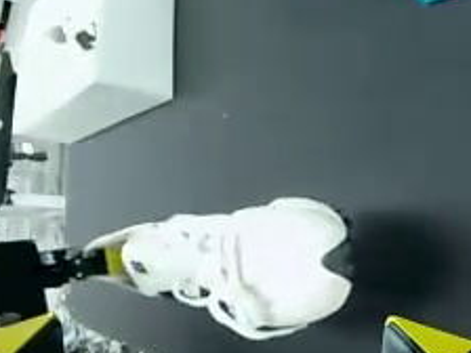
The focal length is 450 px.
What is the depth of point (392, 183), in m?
0.41
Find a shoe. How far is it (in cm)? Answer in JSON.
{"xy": [268, 270], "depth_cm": 31.6}
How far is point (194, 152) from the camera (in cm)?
63.4
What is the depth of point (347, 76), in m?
0.46
